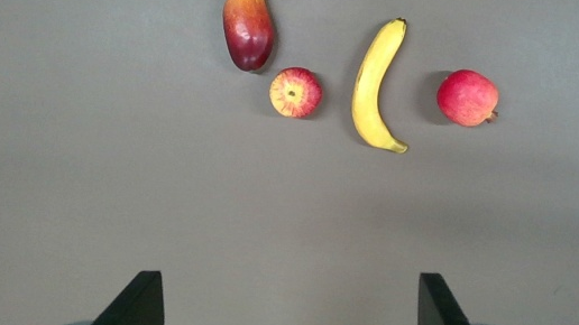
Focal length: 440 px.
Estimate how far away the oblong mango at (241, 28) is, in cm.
61.1
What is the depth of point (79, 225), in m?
0.69
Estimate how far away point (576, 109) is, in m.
0.63
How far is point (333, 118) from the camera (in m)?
0.65
